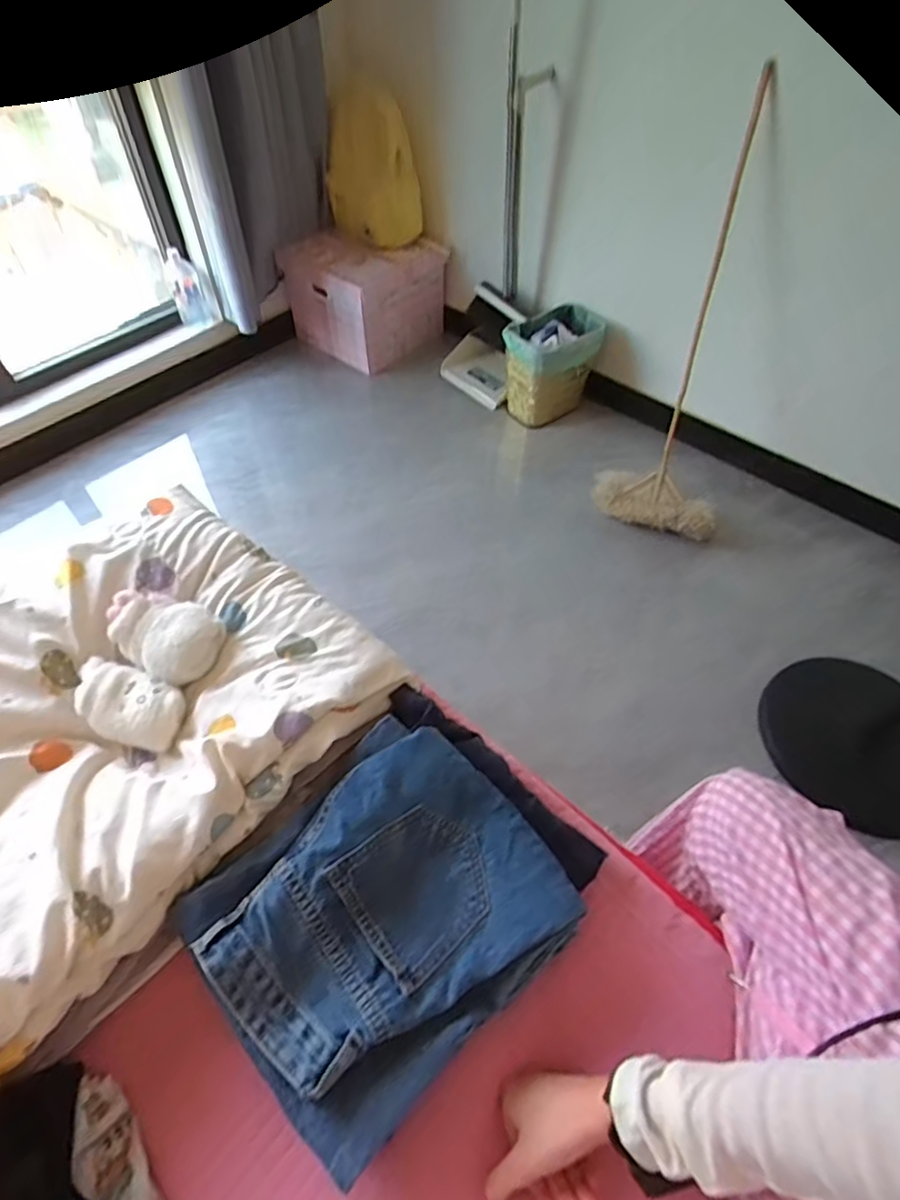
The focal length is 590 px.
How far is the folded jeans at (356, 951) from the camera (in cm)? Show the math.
Endpoints: (249, 1056), (519, 809)
Real span ≈ 32.2 cm
Apparent span = √((519 - 249)² + (1056 - 809)²) = 366 px
Distance = focal length × real span / apparent span = 590 × 32.2 / 366 = 51.9 cm
